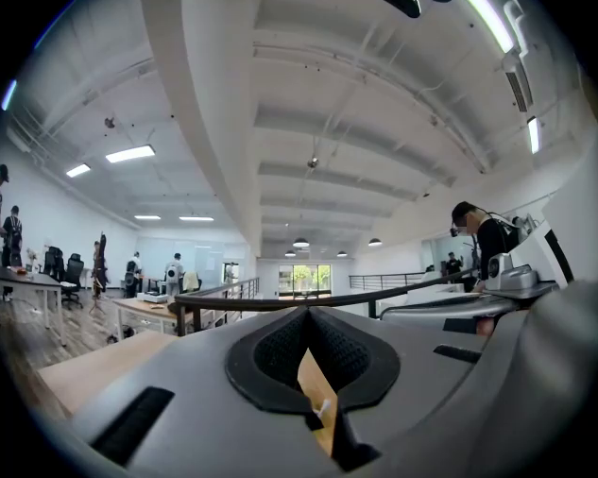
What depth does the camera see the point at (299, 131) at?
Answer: 7.4ft
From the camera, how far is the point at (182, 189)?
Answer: 13.0ft
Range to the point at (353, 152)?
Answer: 9.7ft
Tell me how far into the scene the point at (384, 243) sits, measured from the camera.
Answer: 19.4ft
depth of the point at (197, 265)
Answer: 15.7ft
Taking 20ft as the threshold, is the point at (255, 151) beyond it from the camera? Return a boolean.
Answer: false
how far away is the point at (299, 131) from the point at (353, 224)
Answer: 17.4ft
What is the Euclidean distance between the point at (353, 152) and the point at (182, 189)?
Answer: 17.6ft
